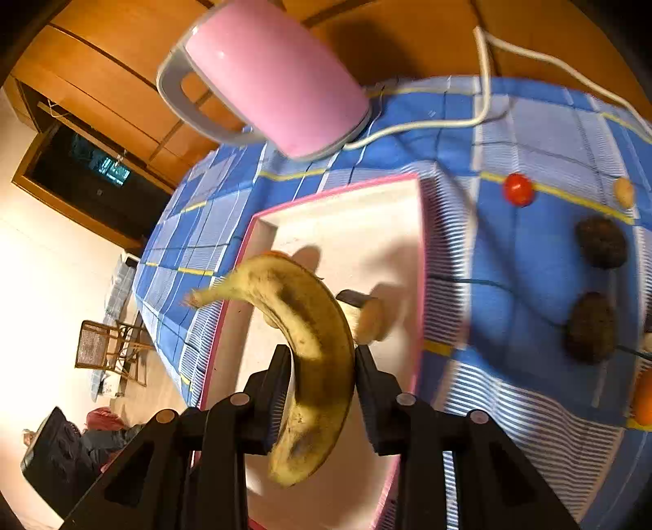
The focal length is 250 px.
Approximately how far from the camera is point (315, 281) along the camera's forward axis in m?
0.116

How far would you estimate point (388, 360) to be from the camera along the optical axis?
15.8 centimetres

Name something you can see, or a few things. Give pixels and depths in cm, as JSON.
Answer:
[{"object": "spotted banana", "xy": [310, 343], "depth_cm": 10.8}]

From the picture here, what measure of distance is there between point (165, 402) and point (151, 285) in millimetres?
1264

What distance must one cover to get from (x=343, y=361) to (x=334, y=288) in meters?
0.104

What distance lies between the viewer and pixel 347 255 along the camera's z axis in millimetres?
212

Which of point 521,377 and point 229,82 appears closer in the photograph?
point 521,377

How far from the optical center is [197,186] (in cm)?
60.2

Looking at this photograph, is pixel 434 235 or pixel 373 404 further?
pixel 434 235

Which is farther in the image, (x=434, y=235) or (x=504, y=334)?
(x=434, y=235)

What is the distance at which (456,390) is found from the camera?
0.129 meters

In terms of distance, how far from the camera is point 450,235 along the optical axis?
155 mm

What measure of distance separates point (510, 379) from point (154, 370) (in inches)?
81.70

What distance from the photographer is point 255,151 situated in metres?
0.430

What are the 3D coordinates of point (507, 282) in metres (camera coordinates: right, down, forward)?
(0.111, -0.002, 0.119)

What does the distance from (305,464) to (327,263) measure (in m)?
0.163

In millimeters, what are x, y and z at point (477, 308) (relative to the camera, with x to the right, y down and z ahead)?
(93, 14, 127)

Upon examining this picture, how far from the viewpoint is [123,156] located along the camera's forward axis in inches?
48.79
